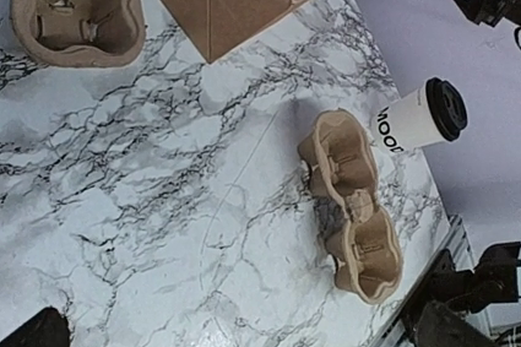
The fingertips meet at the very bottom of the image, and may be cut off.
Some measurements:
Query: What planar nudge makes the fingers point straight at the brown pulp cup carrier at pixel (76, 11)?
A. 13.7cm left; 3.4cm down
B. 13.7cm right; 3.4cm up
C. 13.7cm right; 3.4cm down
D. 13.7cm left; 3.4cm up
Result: D
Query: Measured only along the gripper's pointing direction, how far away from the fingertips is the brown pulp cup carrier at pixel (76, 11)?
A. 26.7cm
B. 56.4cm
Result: A
